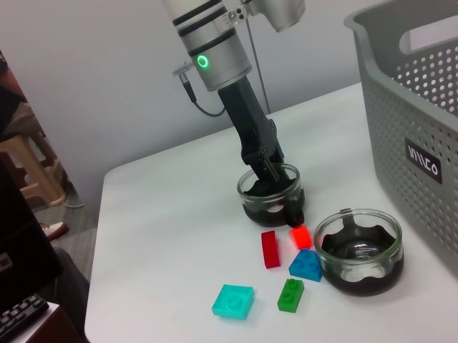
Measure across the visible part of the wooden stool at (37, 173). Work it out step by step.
Real size ≈ 36.4 cm
Opposite edges: (15, 135), (56, 204)
Apparent size = √((56 − 15)² + (204 − 135)²) = 80 px
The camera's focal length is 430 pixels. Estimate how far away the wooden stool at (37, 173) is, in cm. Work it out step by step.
Distance from the camera = focal length × real size ÷ apparent size = 430 × 36.4 ÷ 80 = 195.7 cm
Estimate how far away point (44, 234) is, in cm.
70.7
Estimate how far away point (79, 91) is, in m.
0.73
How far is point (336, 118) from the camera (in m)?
0.70
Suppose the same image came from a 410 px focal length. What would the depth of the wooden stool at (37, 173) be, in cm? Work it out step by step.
Distance from the camera = focal length × real size ÷ apparent size = 410 × 36.4 ÷ 80 = 186.6 cm
